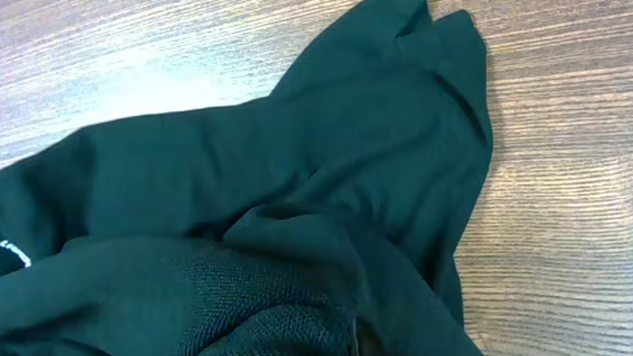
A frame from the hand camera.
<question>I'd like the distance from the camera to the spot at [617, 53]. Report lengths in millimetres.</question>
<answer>202 millimetres</answer>
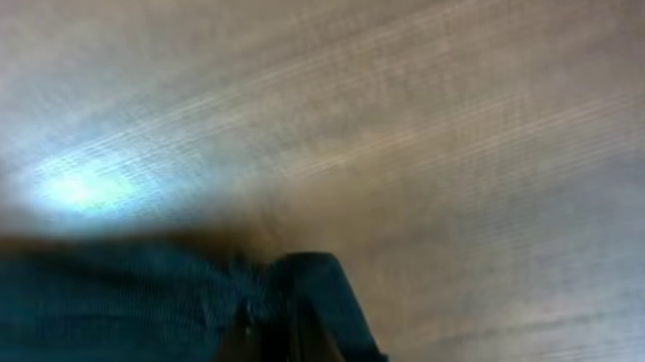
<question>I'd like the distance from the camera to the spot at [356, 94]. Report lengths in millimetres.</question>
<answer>201 millimetres</answer>
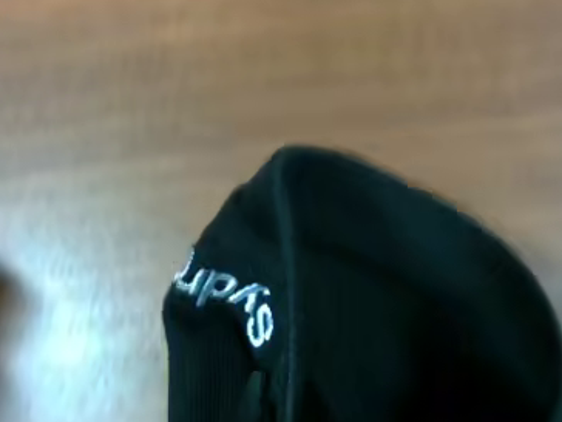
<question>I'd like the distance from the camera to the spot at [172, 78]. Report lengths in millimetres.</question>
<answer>236 millimetres</answer>
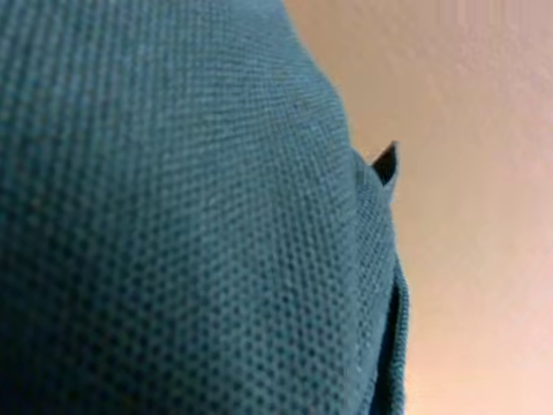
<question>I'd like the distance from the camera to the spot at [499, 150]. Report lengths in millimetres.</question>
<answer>273 millimetres</answer>
